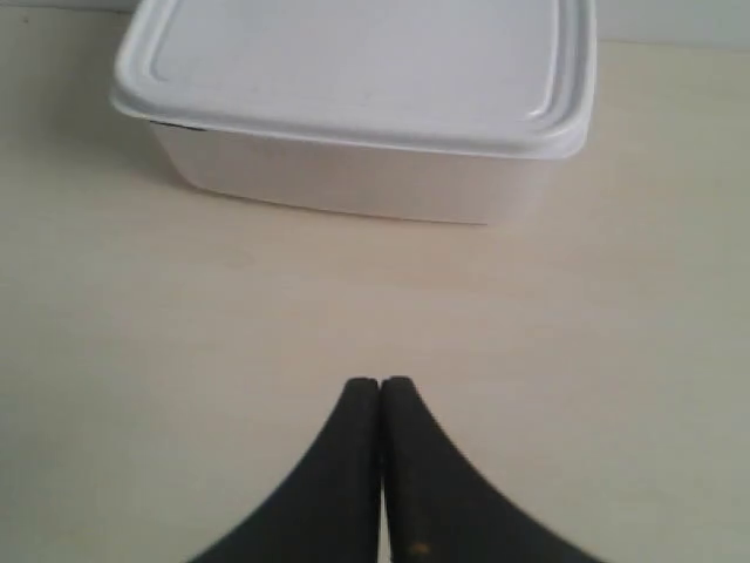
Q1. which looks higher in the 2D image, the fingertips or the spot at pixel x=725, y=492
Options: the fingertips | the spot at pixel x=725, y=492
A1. the fingertips

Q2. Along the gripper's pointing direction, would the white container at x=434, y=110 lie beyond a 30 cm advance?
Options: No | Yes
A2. No

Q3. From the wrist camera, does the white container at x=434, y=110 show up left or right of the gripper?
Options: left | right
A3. right

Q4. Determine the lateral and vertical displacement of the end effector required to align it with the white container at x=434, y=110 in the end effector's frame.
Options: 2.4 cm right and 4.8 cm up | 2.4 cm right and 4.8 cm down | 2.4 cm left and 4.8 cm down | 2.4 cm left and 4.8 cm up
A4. 2.4 cm right and 4.8 cm up

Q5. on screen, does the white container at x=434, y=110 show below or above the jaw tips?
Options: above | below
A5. above

